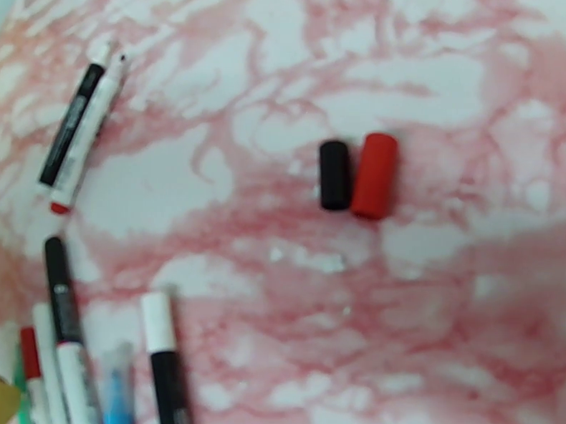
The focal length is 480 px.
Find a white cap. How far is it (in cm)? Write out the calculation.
Pixel: (154, 304)
Opposite edges: (154, 291), (162, 351)
Apparent span = √((162 - 154)² + (351 - 291)²) = 61 px
Real span ≈ 3.2 cm
Distance from the camera = focal length × real span / apparent span = 480 × 3.2 / 61 = 25.2 cm
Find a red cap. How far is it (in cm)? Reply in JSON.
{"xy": [26, 336], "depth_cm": 29.4}
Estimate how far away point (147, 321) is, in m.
0.244
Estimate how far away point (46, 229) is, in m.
0.336
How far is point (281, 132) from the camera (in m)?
0.250
